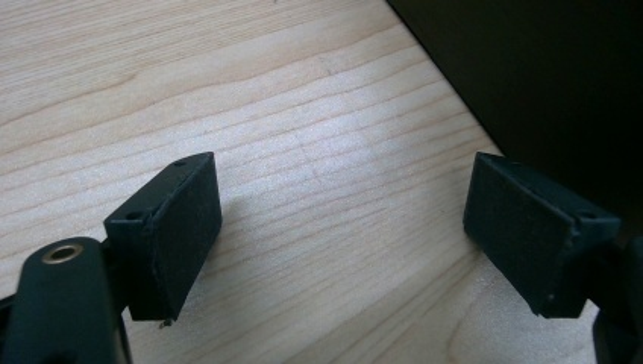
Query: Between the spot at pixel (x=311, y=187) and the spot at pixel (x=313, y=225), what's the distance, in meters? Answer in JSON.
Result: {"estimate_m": 0.013}
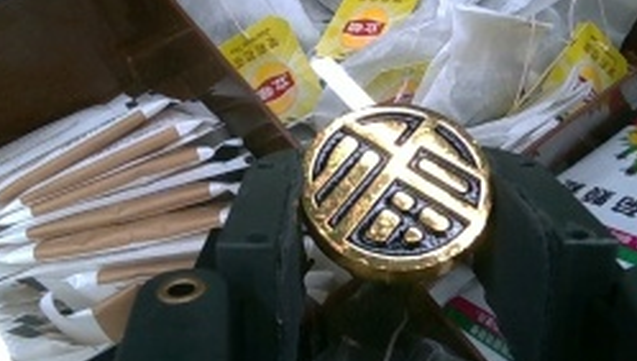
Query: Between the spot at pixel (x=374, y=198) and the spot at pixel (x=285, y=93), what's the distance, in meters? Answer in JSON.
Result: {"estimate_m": 0.091}
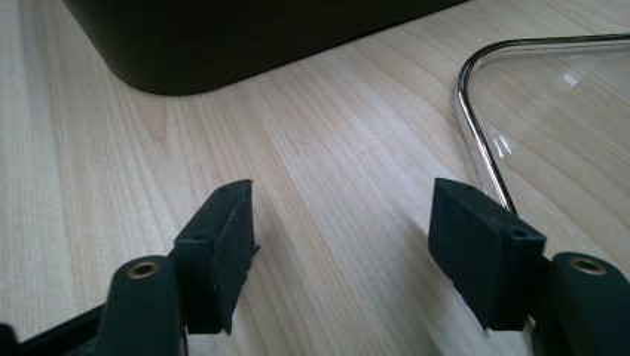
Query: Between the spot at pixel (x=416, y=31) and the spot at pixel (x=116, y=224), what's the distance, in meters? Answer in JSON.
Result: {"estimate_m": 0.160}
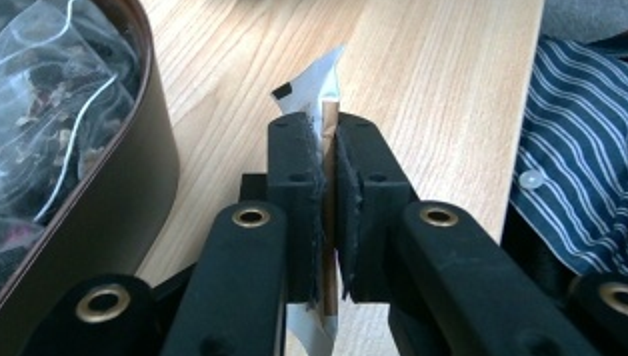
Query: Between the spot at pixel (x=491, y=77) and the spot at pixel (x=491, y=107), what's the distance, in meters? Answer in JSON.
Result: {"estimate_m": 0.017}
